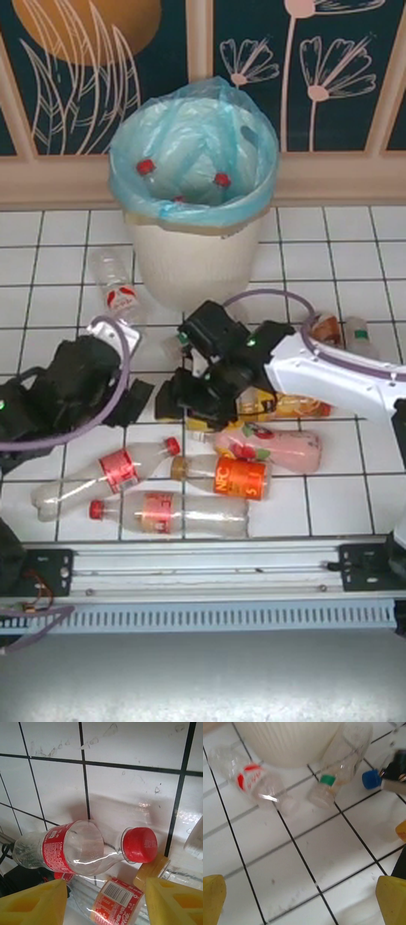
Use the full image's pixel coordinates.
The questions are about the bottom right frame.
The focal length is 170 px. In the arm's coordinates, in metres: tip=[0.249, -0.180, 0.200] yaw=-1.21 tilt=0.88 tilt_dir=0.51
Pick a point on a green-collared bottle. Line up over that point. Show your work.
Green-collared bottle: pixel (334, 767)
Where the gripper would land: (321, 891)
Offset right in the image: about 0.035 m
Offset up in the image: about 0.201 m
Image right, in the arm's axes = (cos(yaw), sin(yaw)) = (cos(-1.21), sin(-1.21)) = (0.353, -0.936)
Image up, in the arm's axes = (-sin(yaw), cos(yaw)) = (0.936, 0.353)
Move = offset right * image right + offset up * image up = 0.035 * (0.353, -0.936) + 0.201 * (0.936, 0.353) = (0.200, 0.038) m
New position = tip + move = (0.249, -0.180) + (0.200, 0.038) = (0.449, -0.142) m
Distance to move = sqrt(0.200^2 + 0.038^2) = 0.204 m
Lined up before moving (within 0.02 m)? 0.204 >= 0.02, so no
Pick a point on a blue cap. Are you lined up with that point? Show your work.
Blue cap: pixel (372, 779)
Where the gripper would land: (321, 891)
Offset right in the image: about 0.093 m
Offset up in the image: about 0.168 m
Image right, in the arm's axes = (cos(yaw), sin(yaw)) = (cos(-1.21), sin(-1.21)) = (0.353, -0.936)
Image up, in the arm's axes = (-sin(yaw), cos(yaw)) = (0.936, 0.353)
Move = offset right * image right + offset up * image up = 0.093 * (0.353, -0.936) + 0.168 * (0.936, 0.353) = (0.190, -0.028) m
New position = tip + move = (0.249, -0.180) + (0.190, -0.028) = (0.439, -0.208) m
Distance to move = sqrt(0.190^2 + (-0.028)^2) = 0.192 m
Lined up (within 0.02 m)? 0.192 >= 0.02, so no
